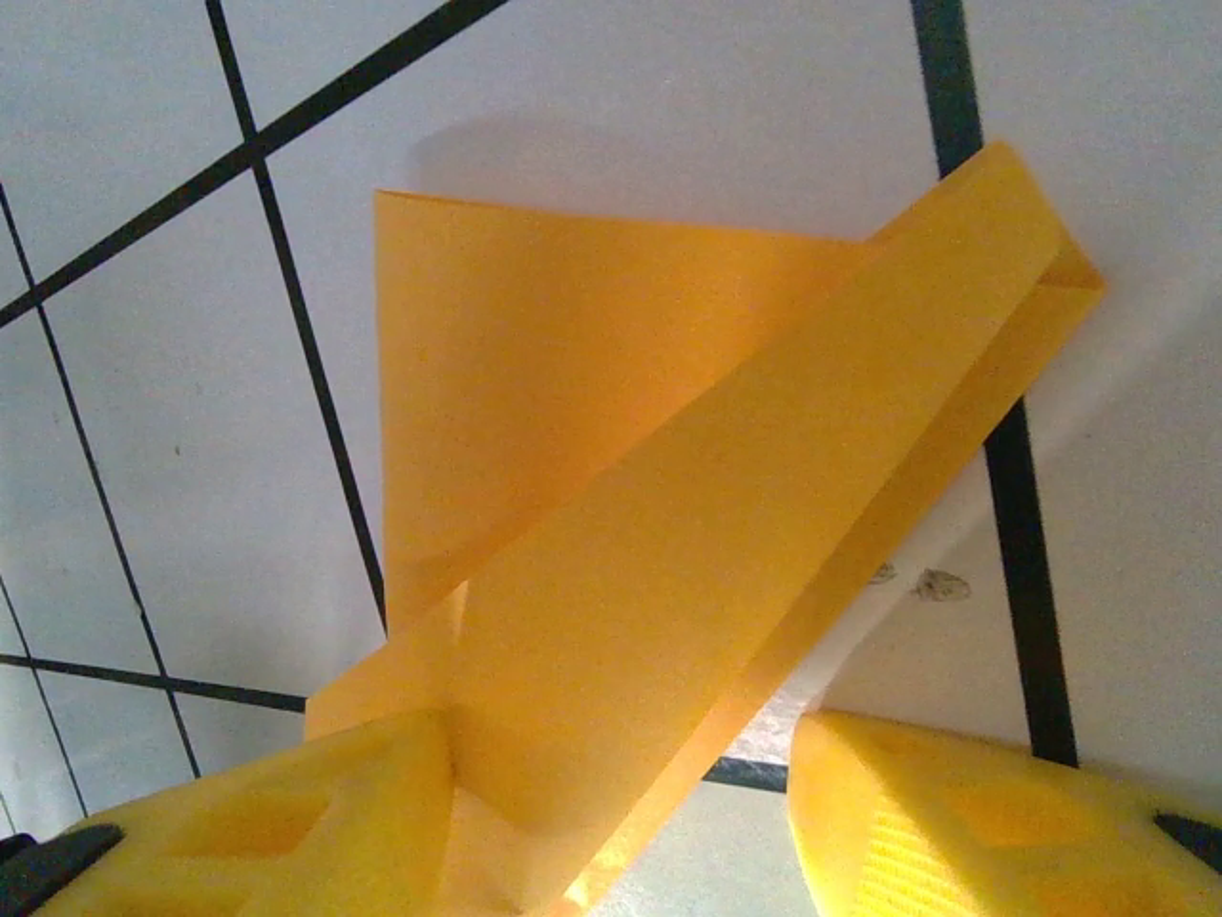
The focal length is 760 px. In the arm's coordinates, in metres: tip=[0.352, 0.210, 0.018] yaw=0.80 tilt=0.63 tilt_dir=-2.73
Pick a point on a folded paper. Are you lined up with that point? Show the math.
Folded paper: pixel (669, 574)
Spot straight below the gripper: (627, 745)
Error right in the picture: about 0.009 m
Error up in the picture: about 0.025 m
Picture right, in the arm's axes = (cos(yaw), sin(yaw)) = (cos(0.80), sin(0.80)) = (0.697, 0.717)
Picture up, in the arm's axes = (-sin(yaw), cos(yaw)) = (-0.717, 0.697)
Move = error right * picture right + error up * picture up = 0.009 * (0.697, 0.717) + 0.025 * (-0.717, 0.697) = (-0.012, 0.024) m
New position = tip + move = (0.352, 0.210) + (-0.012, 0.024) = (0.340, 0.234) m
Length of the move = sqrt((-0.012)^2 + 0.024^2) = 0.027 m
Lined up (within 0.02 m)? 0.027 >= 0.02, so no
